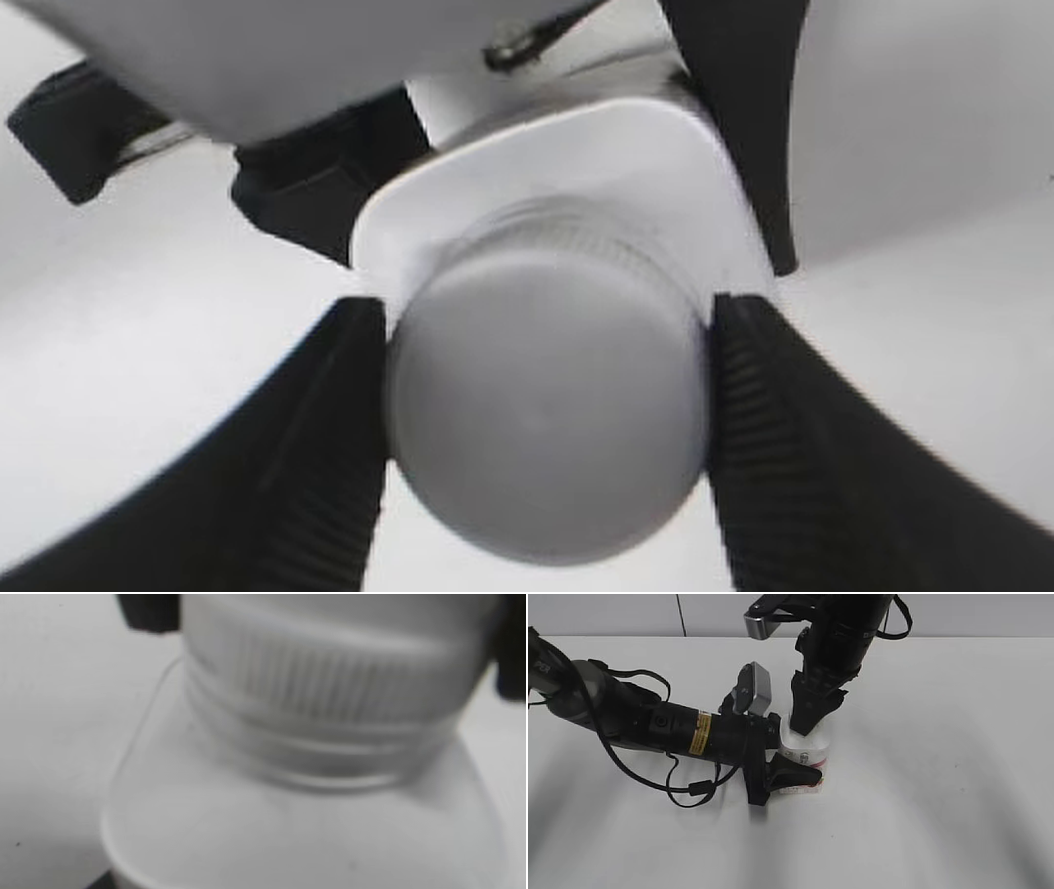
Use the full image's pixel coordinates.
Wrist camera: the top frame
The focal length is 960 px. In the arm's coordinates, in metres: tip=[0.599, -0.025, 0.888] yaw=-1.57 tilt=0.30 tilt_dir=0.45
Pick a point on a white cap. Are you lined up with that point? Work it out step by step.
White cap: pixel (547, 411)
Going straight down, the gripper lands at: (551, 371)
Error right in the picture ≈ 0.002 m
Error up in the picture ≈ 0.004 m
Picture right, in the arm's axes = (cos(yaw), sin(yaw)) = (cos(-1.57), sin(-1.57)) = (0.001, -1.000)
Picture up, in the arm's axes = (-sin(yaw), cos(yaw)) = (1.000, 0.001)
Move = error right · picture right + error up · picture up = 0.002 · (0.001, -1.000) + 0.004 · (1.000, 0.001) = (0.004, -0.002) m
Target = tip + move = (0.599, -0.025) + (0.004, -0.002) = (0.603, -0.027) m
Length of the move = √(0.004² + (-0.002)²) = 0.004 m
Lined up (within 0.02 m)? 0.004 < 0.02, so yes
